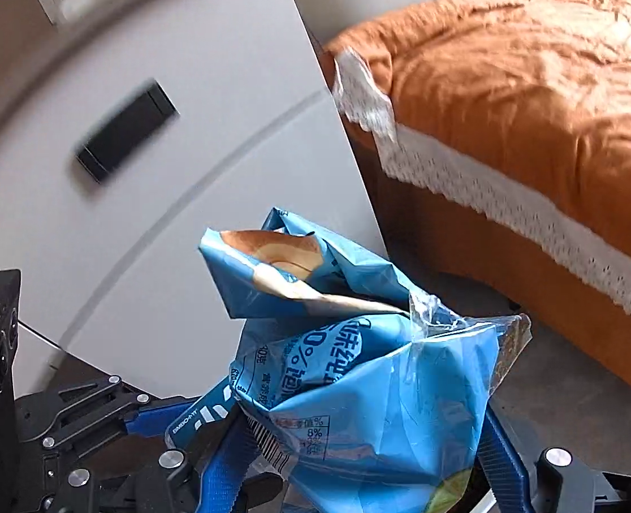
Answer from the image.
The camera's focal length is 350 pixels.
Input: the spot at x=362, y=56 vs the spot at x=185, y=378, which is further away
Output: the spot at x=362, y=56
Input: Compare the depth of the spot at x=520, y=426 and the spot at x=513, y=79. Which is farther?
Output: the spot at x=513, y=79
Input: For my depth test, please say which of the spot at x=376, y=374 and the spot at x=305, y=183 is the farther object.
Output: the spot at x=305, y=183
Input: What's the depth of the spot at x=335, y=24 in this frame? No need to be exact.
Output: 48 cm
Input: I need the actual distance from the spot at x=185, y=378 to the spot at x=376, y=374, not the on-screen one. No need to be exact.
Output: 33 cm
